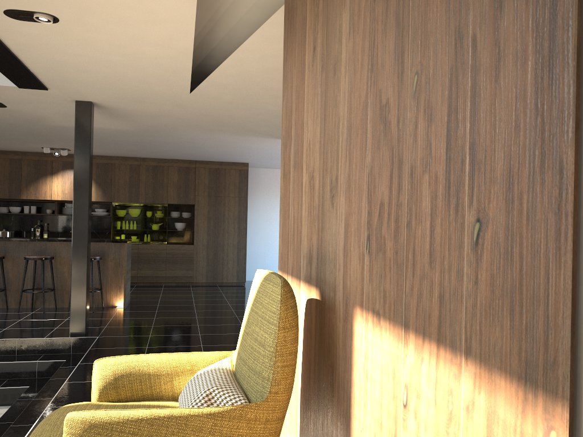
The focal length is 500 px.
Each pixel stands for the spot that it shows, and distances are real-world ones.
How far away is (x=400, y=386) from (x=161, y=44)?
3.41m

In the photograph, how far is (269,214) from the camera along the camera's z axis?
12.1 meters

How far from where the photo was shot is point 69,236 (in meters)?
11.1

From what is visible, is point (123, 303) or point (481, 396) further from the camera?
point (123, 303)

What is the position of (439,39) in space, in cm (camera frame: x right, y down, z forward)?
(35, -44, 120)

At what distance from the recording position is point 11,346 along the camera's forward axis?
5517 mm

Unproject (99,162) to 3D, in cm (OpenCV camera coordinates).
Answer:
(-398, -131, 1046)

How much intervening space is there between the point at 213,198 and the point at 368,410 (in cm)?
964

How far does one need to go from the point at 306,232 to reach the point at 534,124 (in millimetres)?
1604

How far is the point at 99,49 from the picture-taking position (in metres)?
4.07

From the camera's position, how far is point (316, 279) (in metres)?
2.23

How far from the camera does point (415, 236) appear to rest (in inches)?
51.4

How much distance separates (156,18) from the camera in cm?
344

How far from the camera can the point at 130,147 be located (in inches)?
366

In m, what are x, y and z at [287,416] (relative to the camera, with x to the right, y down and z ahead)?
(-0.02, 1.04, 2.75)

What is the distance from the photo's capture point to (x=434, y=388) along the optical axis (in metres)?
1.19

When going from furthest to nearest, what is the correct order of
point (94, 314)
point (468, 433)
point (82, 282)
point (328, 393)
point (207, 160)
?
point (207, 160)
point (94, 314)
point (82, 282)
point (328, 393)
point (468, 433)

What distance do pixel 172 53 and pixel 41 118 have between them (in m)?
3.65

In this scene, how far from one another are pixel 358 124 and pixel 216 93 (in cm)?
388

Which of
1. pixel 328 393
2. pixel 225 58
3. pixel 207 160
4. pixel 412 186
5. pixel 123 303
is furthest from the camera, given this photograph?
pixel 207 160

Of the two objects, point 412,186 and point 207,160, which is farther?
point 207,160

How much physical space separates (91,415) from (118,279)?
6492 mm

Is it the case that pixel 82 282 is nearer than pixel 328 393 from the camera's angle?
No
